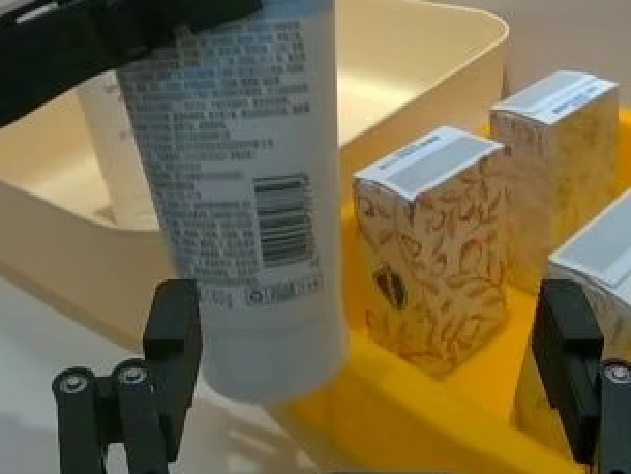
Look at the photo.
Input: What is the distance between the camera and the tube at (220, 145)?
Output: Around 0.216 m.
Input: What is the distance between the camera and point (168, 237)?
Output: Around 0.241 m.
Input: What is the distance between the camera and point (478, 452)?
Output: Around 0.258 m.
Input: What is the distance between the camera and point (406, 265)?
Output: Around 0.340 m.
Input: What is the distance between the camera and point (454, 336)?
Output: Around 0.371 m.
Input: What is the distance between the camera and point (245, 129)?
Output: Around 0.213 m.
